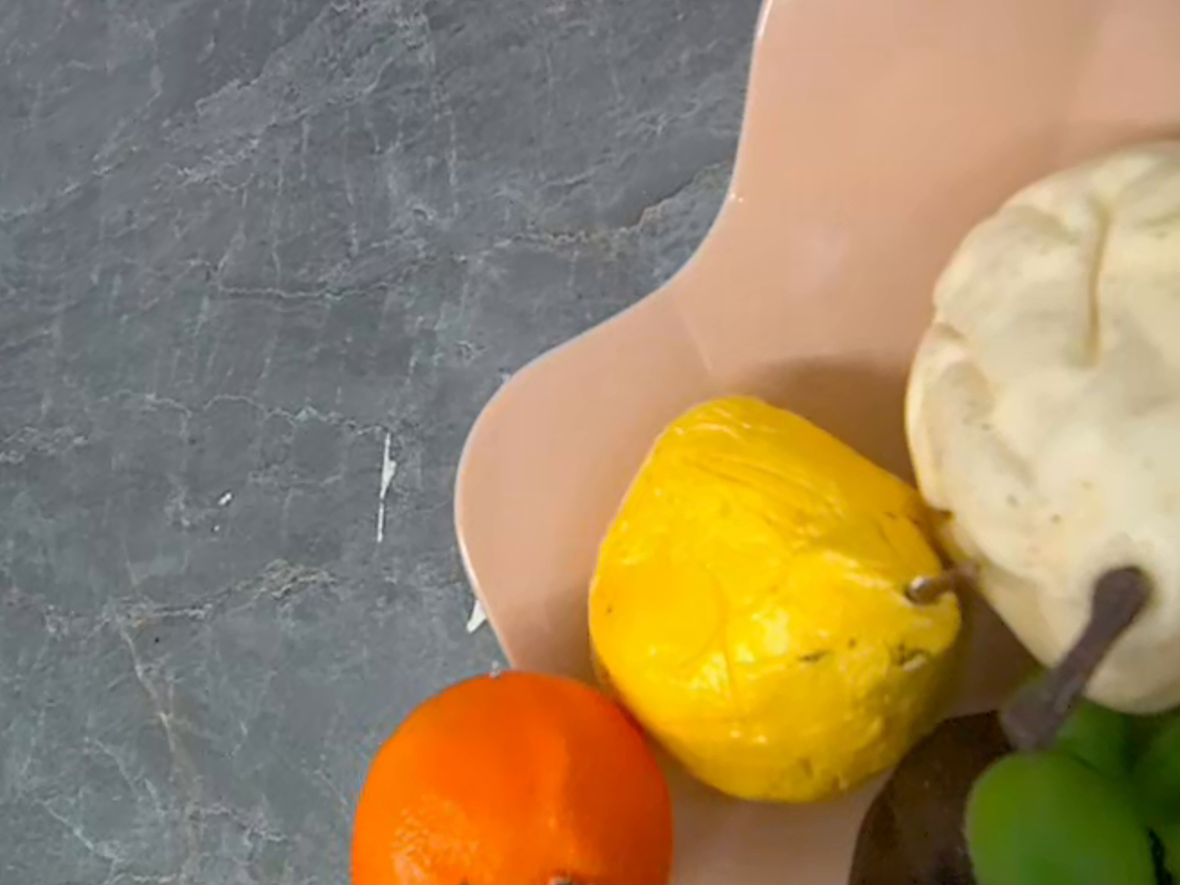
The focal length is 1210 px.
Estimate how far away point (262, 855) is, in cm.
29.8
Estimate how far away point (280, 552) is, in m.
0.317
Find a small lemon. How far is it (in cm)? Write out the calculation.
Location: (766, 640)
Edge pixels: (616, 515), (934, 713)
Apparent size = sqrt((934 - 616)^2 + (713 - 515)^2) = 375 px
True size ≈ 5.0 cm
Depth = focal length * true size / apparent size = 1210 * 5.0 / 375 = 16.1 cm
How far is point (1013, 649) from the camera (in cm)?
15.8
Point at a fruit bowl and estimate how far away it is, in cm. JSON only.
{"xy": [1006, 24], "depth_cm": 18.3}
